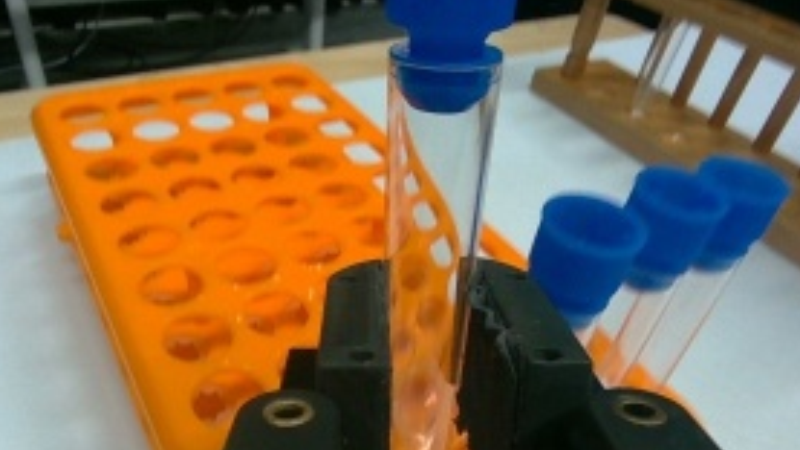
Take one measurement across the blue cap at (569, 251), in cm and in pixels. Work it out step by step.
True size ~ 1.4 cm
Opposite edges: (538, 234), (619, 279)
Apparent size = sqrt((619 - 538)**2 + (279 - 234)**2) = 93 px
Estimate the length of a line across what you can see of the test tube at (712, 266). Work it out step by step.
True size ~ 4.9 cm
Opposite edges: (675, 369), (750, 163)
Apparent size = sqrt((750 - 675)**2 + (369 - 163)**2) = 219 px
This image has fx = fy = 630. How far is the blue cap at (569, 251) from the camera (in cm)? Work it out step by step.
Depth = focal length * true size / apparent size = 630 * 1.4 / 93 = 9.5 cm
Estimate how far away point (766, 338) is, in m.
0.261
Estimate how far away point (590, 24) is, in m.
0.385
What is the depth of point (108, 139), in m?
0.249
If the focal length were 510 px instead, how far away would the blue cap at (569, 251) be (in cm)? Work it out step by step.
Depth = focal length * true size / apparent size = 510 * 1.4 / 93 = 7.7 cm
